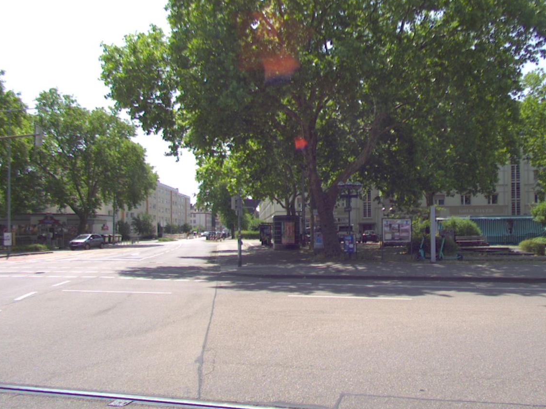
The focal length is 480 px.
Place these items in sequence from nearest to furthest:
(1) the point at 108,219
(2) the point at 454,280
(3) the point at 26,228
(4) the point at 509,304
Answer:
(4) the point at 509,304 < (2) the point at 454,280 < (3) the point at 26,228 < (1) the point at 108,219

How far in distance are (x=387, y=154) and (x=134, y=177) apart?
35.4 metres

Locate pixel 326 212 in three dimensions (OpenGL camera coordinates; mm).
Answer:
(2896, -458, -25851)

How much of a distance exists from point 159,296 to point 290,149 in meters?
22.1

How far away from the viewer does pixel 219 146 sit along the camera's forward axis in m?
40.4

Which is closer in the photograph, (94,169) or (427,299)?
(427,299)

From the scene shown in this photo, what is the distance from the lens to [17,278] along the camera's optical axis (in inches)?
649

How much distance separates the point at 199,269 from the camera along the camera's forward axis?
2151 centimetres

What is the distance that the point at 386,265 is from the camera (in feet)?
62.1

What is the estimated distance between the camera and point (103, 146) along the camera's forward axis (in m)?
59.4

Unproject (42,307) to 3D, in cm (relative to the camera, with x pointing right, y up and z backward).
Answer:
(-451, -199, -993)

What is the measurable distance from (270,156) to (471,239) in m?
18.1

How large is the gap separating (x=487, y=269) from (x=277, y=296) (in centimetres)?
948

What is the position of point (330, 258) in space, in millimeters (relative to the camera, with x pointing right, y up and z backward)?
(3067, -2757, -24884)

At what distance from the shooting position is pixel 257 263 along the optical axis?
75.2ft

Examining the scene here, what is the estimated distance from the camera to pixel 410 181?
1180 inches

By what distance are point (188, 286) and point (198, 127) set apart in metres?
14.7

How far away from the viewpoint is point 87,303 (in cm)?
1045

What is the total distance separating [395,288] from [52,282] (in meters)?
10.1

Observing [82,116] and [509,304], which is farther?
[82,116]

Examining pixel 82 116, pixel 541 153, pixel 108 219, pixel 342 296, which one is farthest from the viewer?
pixel 108 219

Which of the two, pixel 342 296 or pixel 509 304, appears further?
pixel 342 296

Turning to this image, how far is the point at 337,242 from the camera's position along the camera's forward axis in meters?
25.6
